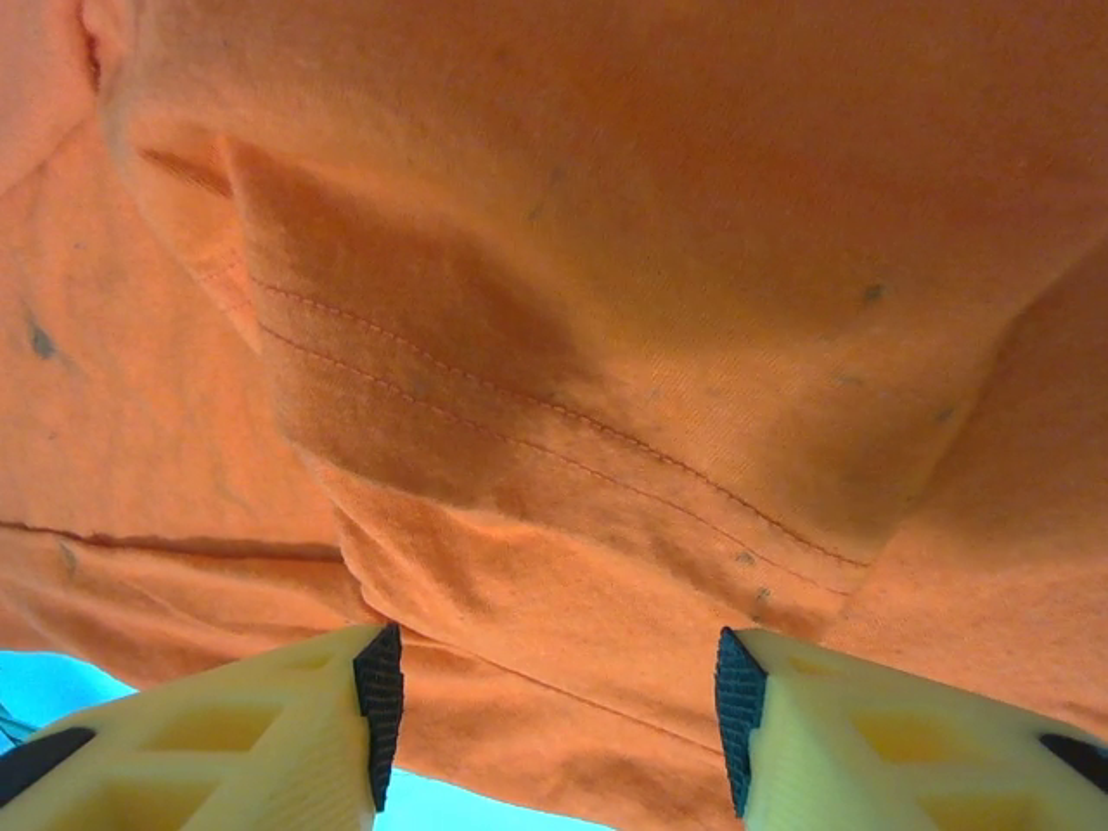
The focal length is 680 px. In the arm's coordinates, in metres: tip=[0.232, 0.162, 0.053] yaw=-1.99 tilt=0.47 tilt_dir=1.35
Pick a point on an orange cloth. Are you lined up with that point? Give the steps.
Orange cloth: pixel (566, 338)
Going straight down, the gripper lands at: (657, 498)
Error right in the picture ≈ -0.018 m
Error up in the picture ≈ 0.029 m
Picture right, in the arm's axes = (cos(yaw), sin(yaw)) = (cos(-1.99), sin(-1.99)) = (-0.407, -0.913)
Picture up, in the arm's axes = (-sin(yaw), cos(yaw)) = (0.913, -0.407)
Move = error right × picture right + error up × picture up = -0.018 × (-0.407, -0.913) + 0.029 × (0.913, -0.407) = (0.034, 0.005) m
New position = tip + move = (0.232, 0.162) + (0.034, 0.005) = (0.266, 0.167) m
Length of the move = √(0.034² + 0.005²) = 0.034 m
Lined up (within 0.02 m)? 0.034 ≥ 0.02, so no
